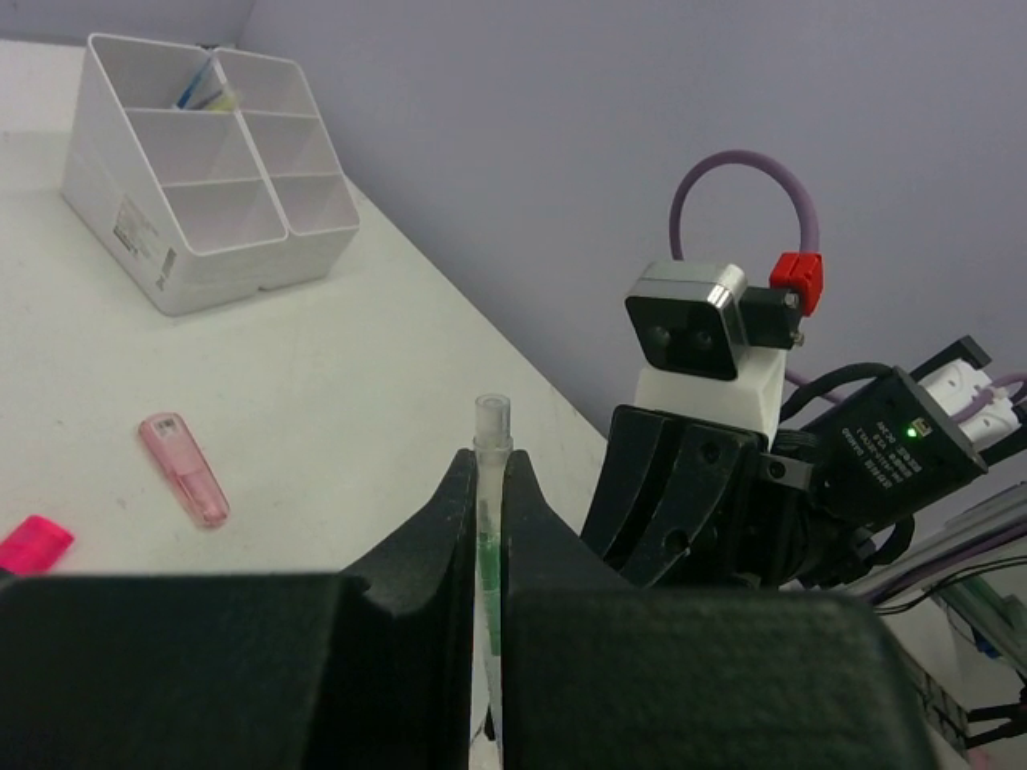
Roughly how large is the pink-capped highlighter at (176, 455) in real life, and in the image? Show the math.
Physical size: about 8.5 cm
Edge pixels: (154, 416), (217, 526)
Size in the image = sqrt((217 - 154)^2 + (526 - 416)^2) = 127 px
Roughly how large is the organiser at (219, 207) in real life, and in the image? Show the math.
Physical size: about 21.5 cm
Edge pixels: (198, 309), (229, 51)
Size in the image = sqrt((229 - 198)^2 + (309 - 51)^2) = 260 px
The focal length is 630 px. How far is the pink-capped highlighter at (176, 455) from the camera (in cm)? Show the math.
Distance = focal length * physical size / size in the image = 630 * 8.5 / 127 = 42.2 cm
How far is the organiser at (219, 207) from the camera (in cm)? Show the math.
Distance = focal length * physical size / size in the image = 630 * 21.5 / 260 = 52.1 cm
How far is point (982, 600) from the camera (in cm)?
114.7
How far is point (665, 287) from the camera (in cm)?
23.2
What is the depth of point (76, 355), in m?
0.42
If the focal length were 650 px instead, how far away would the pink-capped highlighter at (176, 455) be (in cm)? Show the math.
Distance = focal length * physical size / size in the image = 650 * 8.5 / 127 = 43.5 cm
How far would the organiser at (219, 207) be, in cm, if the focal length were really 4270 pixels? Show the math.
Distance = focal length * physical size / size in the image = 4270 * 21.5 / 260 = 353.1 cm
